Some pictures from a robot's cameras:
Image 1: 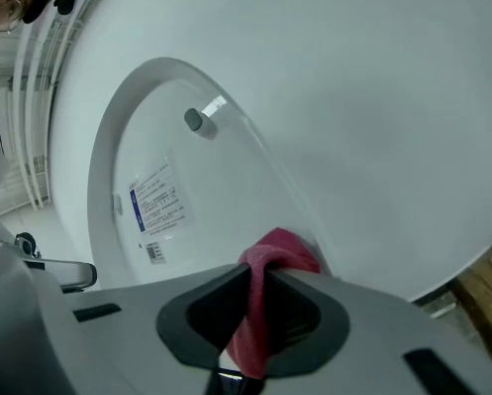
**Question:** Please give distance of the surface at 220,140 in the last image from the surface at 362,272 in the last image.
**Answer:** 25.0 cm

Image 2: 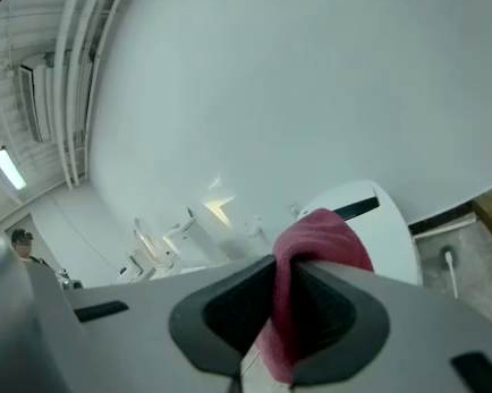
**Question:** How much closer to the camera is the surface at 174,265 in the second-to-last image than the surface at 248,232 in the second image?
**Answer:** 94.4 cm

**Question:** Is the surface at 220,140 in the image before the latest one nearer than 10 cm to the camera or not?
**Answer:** no

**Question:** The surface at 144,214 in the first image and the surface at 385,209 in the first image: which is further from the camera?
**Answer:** the surface at 144,214 in the first image

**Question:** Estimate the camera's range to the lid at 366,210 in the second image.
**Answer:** 45.4 cm

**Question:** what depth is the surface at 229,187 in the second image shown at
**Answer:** 112.8 cm

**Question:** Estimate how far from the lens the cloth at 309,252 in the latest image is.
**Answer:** 10.1 cm

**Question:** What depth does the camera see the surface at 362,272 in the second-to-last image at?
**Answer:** 15.6 cm

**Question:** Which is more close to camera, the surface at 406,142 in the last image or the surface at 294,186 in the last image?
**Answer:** the surface at 406,142 in the last image

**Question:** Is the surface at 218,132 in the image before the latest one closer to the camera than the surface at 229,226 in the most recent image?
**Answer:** yes

